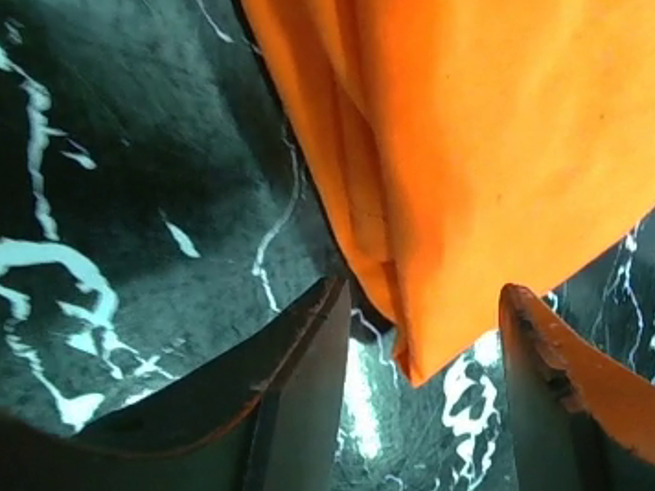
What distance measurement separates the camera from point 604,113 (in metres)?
0.177

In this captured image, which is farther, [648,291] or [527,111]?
[648,291]

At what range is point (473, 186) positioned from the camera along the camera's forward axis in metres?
0.163

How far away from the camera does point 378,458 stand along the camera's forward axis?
0.752ft

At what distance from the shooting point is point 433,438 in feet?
0.799

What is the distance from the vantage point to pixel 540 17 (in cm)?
14.8

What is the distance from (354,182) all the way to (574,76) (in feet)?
0.195

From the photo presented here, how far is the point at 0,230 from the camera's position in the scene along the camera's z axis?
130 millimetres

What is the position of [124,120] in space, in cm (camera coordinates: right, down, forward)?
(-3.6, -2.3, 13.4)

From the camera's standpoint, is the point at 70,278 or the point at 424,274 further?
the point at 424,274

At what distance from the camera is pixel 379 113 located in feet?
0.463

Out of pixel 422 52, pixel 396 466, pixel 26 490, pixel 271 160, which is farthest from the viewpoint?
pixel 396 466

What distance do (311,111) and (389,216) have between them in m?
0.030

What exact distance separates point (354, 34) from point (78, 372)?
86 millimetres

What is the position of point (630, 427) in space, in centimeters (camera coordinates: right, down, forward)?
(3.2, 1.9, 7.2)

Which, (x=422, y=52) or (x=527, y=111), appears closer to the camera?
(x=422, y=52)

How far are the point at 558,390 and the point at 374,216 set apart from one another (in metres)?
0.085

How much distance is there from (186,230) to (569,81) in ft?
0.307

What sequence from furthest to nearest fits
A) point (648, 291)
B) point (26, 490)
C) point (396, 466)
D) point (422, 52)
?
point (648, 291) → point (396, 466) → point (422, 52) → point (26, 490)

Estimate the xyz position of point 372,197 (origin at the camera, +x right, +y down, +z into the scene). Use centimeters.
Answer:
(1.0, -1.1, 16.3)

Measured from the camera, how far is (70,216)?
13.7 cm

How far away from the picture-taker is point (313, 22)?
5.26 inches

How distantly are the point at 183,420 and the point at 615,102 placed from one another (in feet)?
0.475
